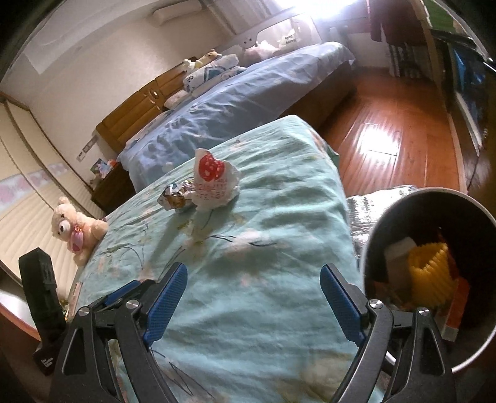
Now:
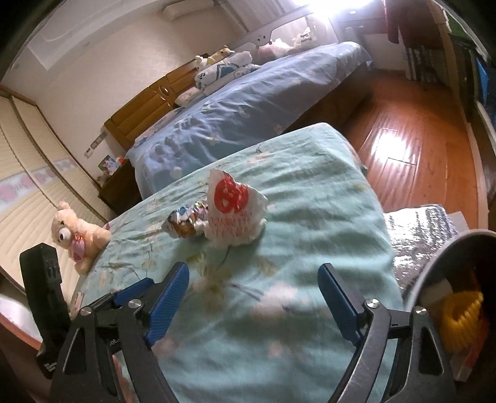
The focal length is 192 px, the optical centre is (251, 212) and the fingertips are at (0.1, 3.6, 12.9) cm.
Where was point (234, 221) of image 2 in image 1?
[214, 186]
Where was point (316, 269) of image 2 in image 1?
[275, 216]
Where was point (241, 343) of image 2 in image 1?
[219, 280]
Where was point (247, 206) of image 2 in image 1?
[224, 174]
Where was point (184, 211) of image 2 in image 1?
[176, 186]
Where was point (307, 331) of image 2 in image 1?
[269, 260]
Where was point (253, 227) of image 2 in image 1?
[229, 191]
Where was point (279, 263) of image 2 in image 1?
[249, 216]
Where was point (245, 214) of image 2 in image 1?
[222, 181]
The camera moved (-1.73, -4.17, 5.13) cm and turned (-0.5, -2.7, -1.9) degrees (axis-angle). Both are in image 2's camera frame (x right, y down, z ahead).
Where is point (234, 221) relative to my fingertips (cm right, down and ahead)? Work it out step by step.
Match in image 1: (214, 186)
Lens distortion: small
Corrected for the turn = (214, 186) rotated by (0.5, 2.7, 1.9) degrees = (224, 183)
Shift in y = 183 - 221 = -38 px
Pixels from centre = 183 - 212 = -29 px
Depth = (focal length * move down - pixels from centre * move ahead) / shift = (192 * (-4.17) - (-29) * 5.13) / (-38) = (-800.64 - (-148.77)) / (-38) = -651.87 / (-38) = 17.2 cm
Right of the camera = (x - centre x) * depth / focal length = (234 - 251) * 17.2 / 192 = -1.5 cm
Down from the camera = (y - centre y) * depth / focal length = (221 - 212) * 17.2 / 192 = 0.8 cm
From the fingertips = (right, down, depth) - fingertips = (-1.5, 0.8, 17.2) - (0.1, 3.6, 12.9) = (-1.6, -2.8, 4.3) cm
Between the fingers? no
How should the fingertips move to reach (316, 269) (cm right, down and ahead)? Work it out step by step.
Match in image 1: (275, 216)
Lens distortion: too large to triangulate
Depth by eye ~ 14.0 cm
Right of the camera ~ 5.0 cm
Down from the camera ~ 4.5 cm
From the fingertips = (right, down, depth) - fingertips = (5.0, 4.5, 14.0) - (0.1, 3.6, 12.9) = (4.9, 0.9, 1.1) cm
Between the fingers? maybe
